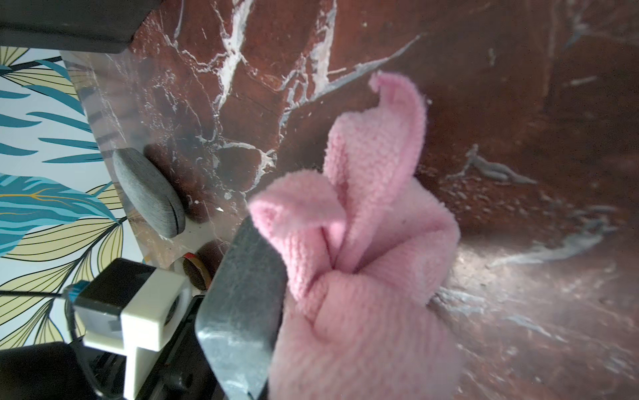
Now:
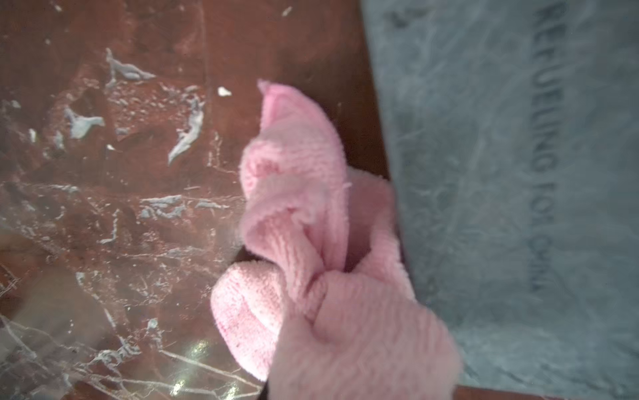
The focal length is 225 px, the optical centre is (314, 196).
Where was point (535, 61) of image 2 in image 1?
out of view
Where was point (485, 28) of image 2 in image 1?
out of view
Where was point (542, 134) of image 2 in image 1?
out of view
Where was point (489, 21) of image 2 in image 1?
out of view
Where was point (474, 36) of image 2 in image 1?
out of view
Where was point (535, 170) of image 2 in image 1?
out of view
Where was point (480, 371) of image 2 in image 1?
out of view
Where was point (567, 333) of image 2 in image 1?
out of view
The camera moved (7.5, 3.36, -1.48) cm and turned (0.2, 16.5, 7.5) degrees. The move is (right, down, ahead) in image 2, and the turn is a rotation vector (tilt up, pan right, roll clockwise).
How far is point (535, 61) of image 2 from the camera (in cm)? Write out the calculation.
In image 1: out of view, so can't triangulate
Depth: about 5.8 cm
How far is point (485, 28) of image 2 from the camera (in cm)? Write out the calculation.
In image 1: out of view, so can't triangulate
Depth: about 5.8 cm
